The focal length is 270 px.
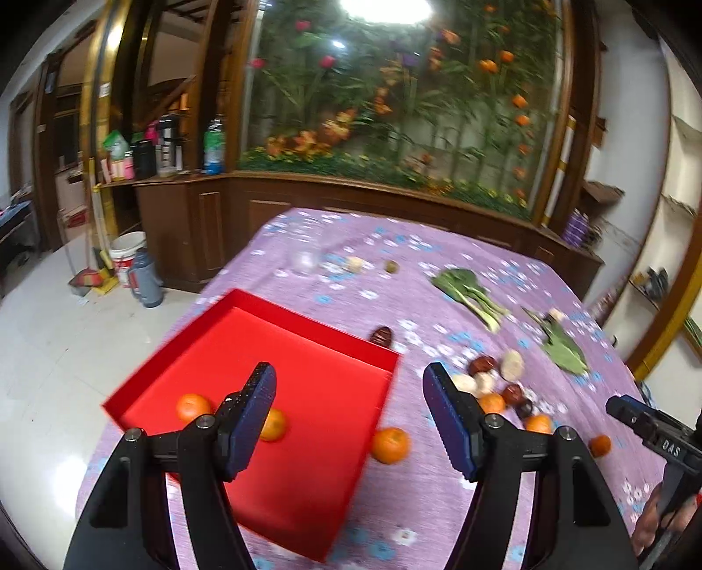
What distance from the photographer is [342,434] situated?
0.238 m

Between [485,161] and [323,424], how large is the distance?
5.048 feet

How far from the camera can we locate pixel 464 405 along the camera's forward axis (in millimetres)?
80

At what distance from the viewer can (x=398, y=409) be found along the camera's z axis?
275 millimetres

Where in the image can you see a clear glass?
(306, 258)

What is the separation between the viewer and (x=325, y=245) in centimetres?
56.2

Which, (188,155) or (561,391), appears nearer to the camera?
(561,391)

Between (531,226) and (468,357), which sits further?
(531,226)

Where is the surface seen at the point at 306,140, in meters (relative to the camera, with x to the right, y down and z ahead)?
(-0.226, -0.793, 1.201)

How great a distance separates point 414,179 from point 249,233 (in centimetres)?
96.9

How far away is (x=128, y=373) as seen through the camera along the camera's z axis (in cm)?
95.8

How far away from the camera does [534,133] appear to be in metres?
1.067

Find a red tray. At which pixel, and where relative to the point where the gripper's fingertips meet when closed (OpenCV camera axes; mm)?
(308, 341), offset (-53, 23, 202)

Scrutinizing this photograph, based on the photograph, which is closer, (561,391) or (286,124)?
(561,391)

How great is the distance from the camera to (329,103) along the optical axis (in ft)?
3.626

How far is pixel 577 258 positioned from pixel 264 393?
182.8 centimetres

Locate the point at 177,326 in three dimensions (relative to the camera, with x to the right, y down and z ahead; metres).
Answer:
(-0.238, 0.043, 0.315)

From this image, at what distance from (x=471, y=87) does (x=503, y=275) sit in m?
1.123

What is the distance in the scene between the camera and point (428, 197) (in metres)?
1.274

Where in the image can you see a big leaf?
[561,349]
